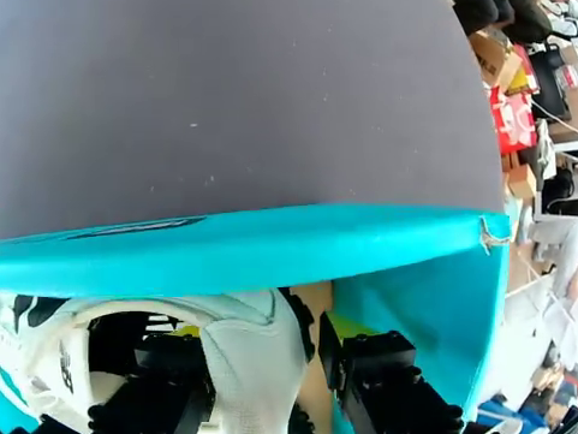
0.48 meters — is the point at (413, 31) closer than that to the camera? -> yep
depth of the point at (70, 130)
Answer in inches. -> ~5.7 inches
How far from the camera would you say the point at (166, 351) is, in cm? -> ~7.0 centimeters
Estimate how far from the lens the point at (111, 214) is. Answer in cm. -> ~15.6 centimeters
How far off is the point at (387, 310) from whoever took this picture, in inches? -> ~4.1 inches
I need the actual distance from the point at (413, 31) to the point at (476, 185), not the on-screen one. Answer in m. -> ~0.175 meters
